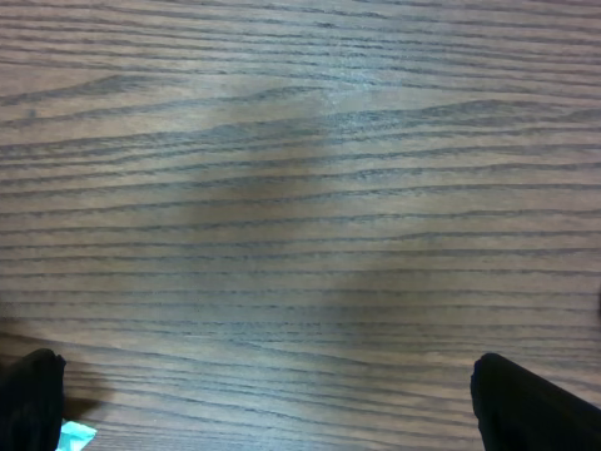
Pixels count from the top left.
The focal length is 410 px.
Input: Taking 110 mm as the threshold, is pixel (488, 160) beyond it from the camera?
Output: Yep
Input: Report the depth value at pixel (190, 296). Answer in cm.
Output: Roughly 18.9 cm
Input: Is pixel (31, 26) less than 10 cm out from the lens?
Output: Nope
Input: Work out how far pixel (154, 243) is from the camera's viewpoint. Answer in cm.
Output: Roughly 18.4 cm
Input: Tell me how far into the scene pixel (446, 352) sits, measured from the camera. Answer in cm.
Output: Roughly 19.9 cm
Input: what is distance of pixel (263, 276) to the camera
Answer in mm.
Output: Roughly 188 mm
